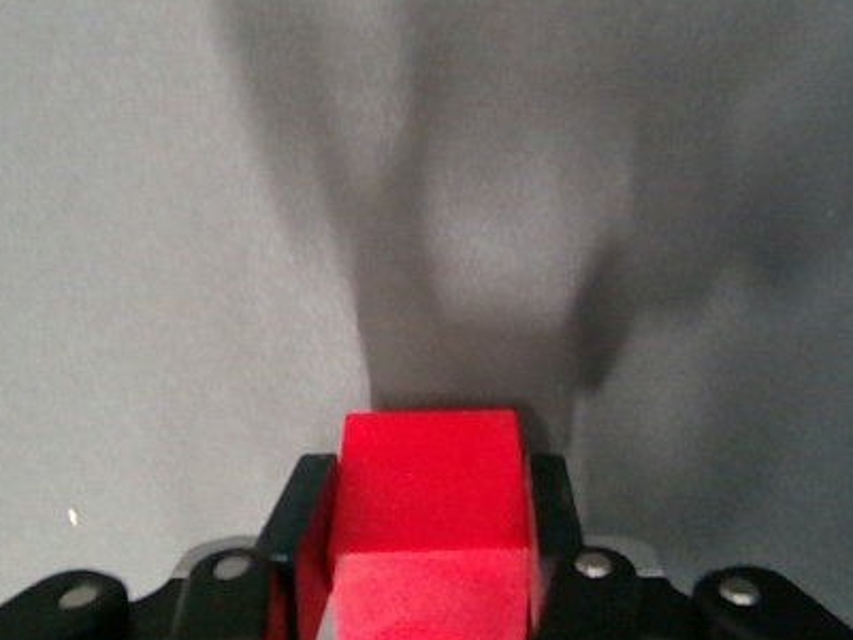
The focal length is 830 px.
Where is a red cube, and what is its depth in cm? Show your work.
Location: (431, 502)
Edge pixels: (331, 544), (529, 540)
Span in the image = √((529 - 331)² + (544 - 540)²) = 198 px
True span ≈ 3.2 cm
Distance = focal length · true span / span in the image = 830 · 3.2 / 198 = 13.4 cm
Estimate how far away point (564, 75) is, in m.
0.141
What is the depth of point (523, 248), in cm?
15.7
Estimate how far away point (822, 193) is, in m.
0.147
